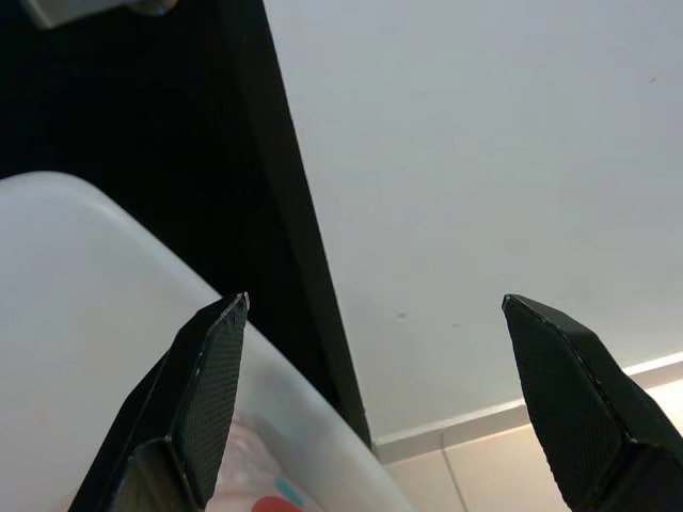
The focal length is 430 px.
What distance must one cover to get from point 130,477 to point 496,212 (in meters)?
0.508

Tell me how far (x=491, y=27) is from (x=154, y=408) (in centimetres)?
41.2

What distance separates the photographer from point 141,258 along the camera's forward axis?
40.4 cm

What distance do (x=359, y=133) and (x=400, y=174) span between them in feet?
0.224

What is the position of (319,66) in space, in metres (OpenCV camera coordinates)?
(-0.019, -0.159, 0.372)

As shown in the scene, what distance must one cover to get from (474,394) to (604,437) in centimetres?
78.8

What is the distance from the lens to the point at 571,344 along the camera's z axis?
0.270ft

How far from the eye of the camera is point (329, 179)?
1.466ft

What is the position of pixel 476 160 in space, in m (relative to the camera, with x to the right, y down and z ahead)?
(0.144, -0.097, 0.464)

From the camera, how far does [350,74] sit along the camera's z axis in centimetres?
38.1

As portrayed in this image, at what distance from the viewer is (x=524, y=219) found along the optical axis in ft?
1.744

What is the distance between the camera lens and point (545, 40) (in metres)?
0.395

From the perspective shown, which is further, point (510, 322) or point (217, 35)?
point (217, 35)

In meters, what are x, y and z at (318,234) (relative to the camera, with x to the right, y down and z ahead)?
(-0.026, -0.019, 0.488)

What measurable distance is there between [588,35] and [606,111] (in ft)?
0.307

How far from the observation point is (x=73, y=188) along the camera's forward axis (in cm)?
36.6

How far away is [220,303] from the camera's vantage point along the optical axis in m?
0.100

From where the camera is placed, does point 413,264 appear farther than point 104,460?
Yes

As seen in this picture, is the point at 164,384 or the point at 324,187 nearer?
the point at 164,384

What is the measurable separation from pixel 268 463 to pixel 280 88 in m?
0.357

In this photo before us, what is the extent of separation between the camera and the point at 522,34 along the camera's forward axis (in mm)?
387

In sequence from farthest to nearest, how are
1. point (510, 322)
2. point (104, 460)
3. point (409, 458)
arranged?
point (409, 458) > point (510, 322) > point (104, 460)

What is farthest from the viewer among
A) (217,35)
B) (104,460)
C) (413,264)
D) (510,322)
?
(413,264)
